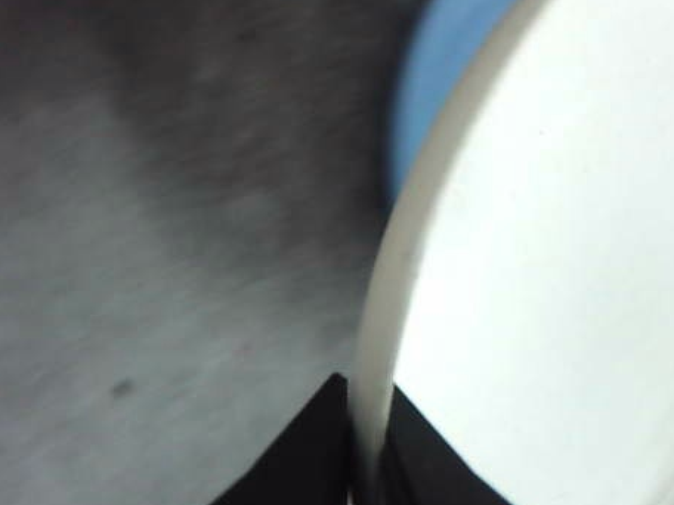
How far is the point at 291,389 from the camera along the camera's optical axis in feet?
0.865

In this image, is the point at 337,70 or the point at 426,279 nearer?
the point at 426,279

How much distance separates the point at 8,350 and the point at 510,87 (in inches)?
6.50

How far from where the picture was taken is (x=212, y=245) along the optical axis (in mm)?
233

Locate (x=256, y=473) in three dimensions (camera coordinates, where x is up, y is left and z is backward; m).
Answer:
(-0.029, 0.011, -0.090)

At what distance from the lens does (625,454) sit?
195 mm

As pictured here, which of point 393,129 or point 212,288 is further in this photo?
point 393,129

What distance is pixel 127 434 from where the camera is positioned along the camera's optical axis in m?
0.229

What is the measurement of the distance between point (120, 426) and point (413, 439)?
0.157m

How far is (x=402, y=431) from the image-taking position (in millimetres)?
99

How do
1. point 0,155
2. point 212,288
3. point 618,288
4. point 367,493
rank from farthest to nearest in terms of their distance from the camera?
point 212,288
point 0,155
point 618,288
point 367,493

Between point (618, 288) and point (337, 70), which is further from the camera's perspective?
point (337, 70)

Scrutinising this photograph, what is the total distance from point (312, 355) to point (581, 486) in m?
0.115

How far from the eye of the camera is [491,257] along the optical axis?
125 mm

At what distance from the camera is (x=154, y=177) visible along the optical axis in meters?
0.217

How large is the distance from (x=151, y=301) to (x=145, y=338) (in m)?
0.013

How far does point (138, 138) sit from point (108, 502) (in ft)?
0.397

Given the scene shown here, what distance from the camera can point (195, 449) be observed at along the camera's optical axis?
0.244 metres

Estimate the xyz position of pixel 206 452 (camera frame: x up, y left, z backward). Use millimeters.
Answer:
(-72, 47, -247)

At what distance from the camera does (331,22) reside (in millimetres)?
242

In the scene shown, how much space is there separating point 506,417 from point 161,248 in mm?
128

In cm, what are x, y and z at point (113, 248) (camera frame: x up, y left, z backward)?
(0.1, 7.0, -21.4)

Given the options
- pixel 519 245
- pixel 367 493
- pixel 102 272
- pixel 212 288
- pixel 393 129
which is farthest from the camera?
pixel 393 129
